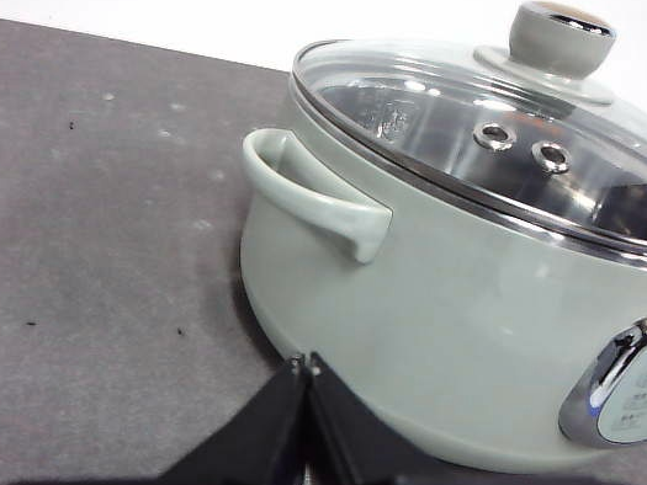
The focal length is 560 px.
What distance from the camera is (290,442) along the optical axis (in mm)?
99

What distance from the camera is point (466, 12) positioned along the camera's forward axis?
822 mm

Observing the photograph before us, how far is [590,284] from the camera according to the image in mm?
212

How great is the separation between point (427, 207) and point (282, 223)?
0.08 m

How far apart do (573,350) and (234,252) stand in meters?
0.22

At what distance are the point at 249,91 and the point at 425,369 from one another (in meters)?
0.50

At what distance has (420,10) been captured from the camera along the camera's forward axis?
80.1 centimetres

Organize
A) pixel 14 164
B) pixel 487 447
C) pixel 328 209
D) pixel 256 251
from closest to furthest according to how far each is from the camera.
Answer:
pixel 328 209 → pixel 487 447 → pixel 256 251 → pixel 14 164

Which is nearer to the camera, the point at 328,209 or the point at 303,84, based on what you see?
the point at 328,209

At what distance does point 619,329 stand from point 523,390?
0.145ft

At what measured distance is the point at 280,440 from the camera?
0.294 ft

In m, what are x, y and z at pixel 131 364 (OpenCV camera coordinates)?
(-0.096, 0.062, 0.277)

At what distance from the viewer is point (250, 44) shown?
29.93 inches

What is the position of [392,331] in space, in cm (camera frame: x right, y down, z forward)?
(2.9, 3.8, 23.7)

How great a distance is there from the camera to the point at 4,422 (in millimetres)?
233

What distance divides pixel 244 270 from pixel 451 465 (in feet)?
0.49

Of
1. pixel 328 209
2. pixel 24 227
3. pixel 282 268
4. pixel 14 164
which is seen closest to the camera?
pixel 328 209

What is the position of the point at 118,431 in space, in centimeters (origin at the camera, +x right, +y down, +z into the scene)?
(-9.1, 8.4, 24.5)

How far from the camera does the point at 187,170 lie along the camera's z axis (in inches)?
18.05

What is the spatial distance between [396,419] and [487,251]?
0.09 metres

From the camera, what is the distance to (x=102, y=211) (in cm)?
37.8

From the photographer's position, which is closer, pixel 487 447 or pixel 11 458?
pixel 11 458

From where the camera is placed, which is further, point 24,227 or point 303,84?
point 24,227
